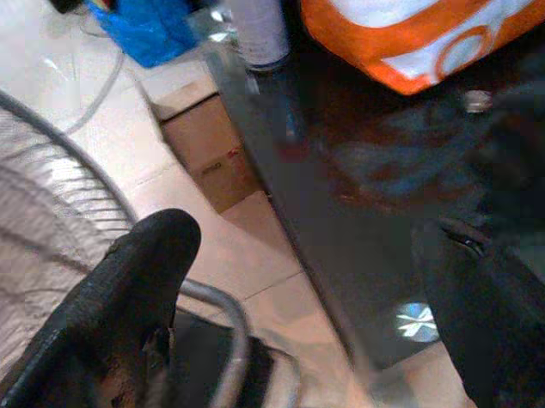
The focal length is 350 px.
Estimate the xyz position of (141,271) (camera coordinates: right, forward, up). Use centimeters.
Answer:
(-2.6, 6.9, -1.4)

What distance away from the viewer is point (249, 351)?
0.405 meters

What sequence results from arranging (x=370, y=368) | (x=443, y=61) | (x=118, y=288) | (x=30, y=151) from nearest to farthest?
(x=118, y=288) → (x=30, y=151) → (x=370, y=368) → (x=443, y=61)

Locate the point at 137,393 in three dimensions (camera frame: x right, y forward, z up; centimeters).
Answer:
(-2.7, 6.8, -3.7)

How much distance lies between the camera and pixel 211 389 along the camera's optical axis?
1.301ft

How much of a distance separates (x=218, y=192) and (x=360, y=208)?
0.704 m

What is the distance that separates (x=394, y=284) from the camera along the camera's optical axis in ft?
0.949

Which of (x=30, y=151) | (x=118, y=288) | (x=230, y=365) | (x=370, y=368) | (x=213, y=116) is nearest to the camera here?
(x=118, y=288)

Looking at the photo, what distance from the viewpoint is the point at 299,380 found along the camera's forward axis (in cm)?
77.2

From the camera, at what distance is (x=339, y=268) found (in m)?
0.307

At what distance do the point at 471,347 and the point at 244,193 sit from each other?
97.8cm

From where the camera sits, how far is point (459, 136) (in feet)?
1.111

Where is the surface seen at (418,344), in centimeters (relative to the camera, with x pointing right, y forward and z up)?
(11.1, 26.2, -10.8)

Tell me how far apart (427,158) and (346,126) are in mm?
90

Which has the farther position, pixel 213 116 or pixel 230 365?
pixel 213 116

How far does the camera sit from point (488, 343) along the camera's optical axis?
67 mm

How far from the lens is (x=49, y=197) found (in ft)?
0.890

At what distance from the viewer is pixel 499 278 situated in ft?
0.223

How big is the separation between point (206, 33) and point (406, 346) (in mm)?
486

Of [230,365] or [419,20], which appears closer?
[419,20]

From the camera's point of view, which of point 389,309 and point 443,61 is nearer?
point 389,309

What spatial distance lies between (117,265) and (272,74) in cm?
41.5

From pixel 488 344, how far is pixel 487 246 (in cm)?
2.1
